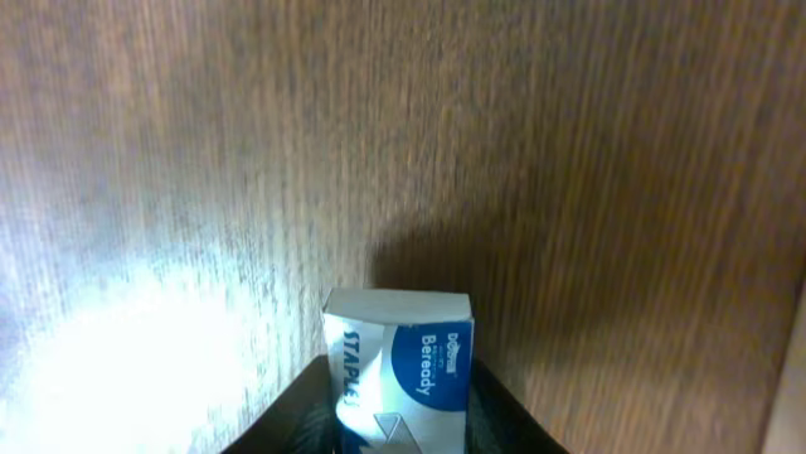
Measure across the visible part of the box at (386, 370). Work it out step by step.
Physical span: about 2.7 cm
Edge pixels: (330, 370), (469, 372)
Span in the image = sqrt((469 - 330)^2 + (372 - 370)^2) = 139 px
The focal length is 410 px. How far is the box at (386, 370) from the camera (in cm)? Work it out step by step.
Depth = focal length * physical span / span in the image = 410 * 2.7 / 139 = 8.0 cm
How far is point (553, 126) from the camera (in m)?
0.089
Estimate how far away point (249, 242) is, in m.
0.102
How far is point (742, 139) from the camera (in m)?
0.087
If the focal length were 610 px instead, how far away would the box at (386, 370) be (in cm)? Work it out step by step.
Depth = focal length * physical span / span in the image = 610 * 2.7 / 139 = 11.8 cm
